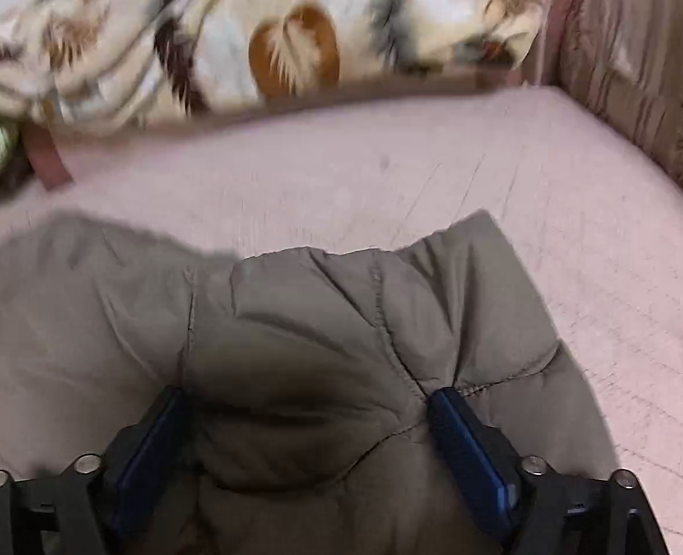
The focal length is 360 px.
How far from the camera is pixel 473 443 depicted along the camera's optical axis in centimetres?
8.1

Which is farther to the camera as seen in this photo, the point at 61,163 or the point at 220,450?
the point at 61,163

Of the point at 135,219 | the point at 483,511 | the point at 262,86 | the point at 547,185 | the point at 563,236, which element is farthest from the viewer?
the point at 262,86

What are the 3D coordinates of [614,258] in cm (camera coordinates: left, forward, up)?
(-21.2, 21.7, 1.7)

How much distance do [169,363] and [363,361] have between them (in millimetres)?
79

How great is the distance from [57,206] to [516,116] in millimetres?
629

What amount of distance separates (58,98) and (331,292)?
1.529 ft

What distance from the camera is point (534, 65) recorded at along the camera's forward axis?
0.439 metres

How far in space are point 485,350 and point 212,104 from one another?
42.0 centimetres

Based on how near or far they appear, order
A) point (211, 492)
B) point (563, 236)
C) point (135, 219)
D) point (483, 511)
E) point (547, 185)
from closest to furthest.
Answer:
point (483, 511)
point (211, 492)
point (563, 236)
point (547, 185)
point (135, 219)

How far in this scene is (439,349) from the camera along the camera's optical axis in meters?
0.128

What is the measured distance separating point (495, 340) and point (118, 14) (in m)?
0.579

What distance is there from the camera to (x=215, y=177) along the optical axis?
33.6 centimetres

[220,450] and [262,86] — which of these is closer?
[220,450]

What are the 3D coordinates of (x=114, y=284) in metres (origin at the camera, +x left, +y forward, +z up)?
(0.112, 0.152, -0.003)

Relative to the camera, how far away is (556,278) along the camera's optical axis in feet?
0.696

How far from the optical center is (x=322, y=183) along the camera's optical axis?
0.304 meters

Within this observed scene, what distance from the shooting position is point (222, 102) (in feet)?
1.284

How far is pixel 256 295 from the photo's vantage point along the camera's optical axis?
5.51 inches

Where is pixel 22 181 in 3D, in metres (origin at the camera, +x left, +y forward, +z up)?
(0.567, 0.434, 0.186)

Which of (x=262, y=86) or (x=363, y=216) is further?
(x=262, y=86)

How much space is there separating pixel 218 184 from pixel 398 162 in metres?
0.173

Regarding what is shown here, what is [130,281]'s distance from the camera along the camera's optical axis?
154 mm
